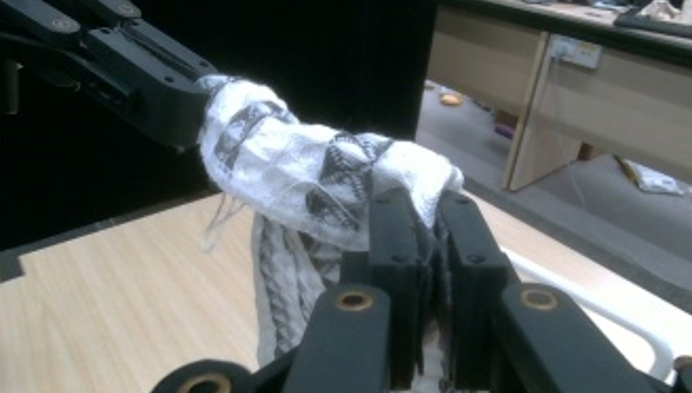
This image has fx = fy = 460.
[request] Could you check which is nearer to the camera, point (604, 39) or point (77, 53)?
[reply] Point (77, 53)
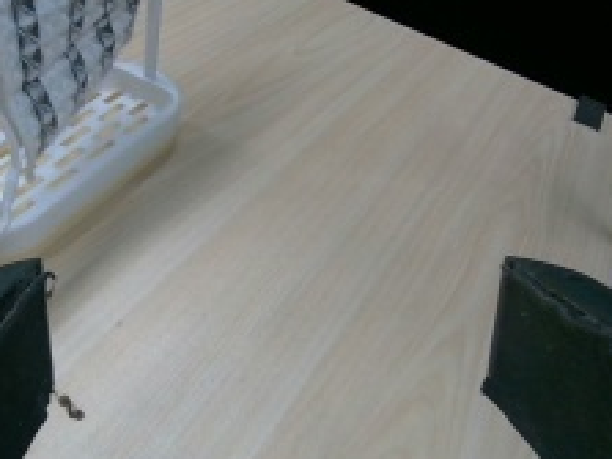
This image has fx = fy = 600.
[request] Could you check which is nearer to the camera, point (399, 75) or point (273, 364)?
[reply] Point (273, 364)
